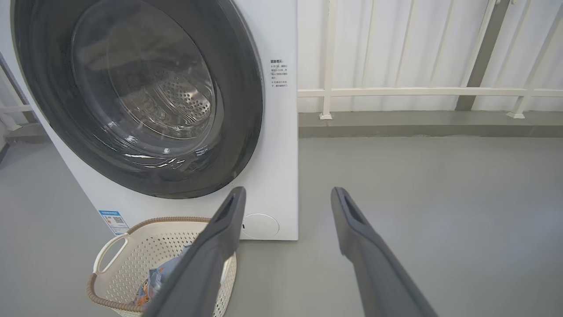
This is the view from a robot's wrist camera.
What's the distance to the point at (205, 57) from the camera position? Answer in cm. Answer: I'd estimate 35.1 cm.
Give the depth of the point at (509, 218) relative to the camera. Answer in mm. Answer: It's roughly 648 mm from the lens.
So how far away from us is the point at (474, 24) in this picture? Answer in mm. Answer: Its depth is about 1019 mm.
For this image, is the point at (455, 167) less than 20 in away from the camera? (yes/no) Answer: no
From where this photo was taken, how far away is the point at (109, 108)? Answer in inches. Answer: Around 18.3 in.
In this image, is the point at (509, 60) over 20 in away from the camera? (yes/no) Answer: yes
